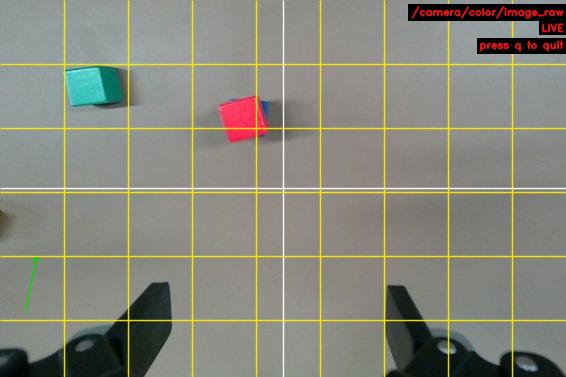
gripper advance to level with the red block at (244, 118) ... 0.32 m
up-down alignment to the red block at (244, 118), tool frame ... 0.08 m up
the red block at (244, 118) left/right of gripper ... left
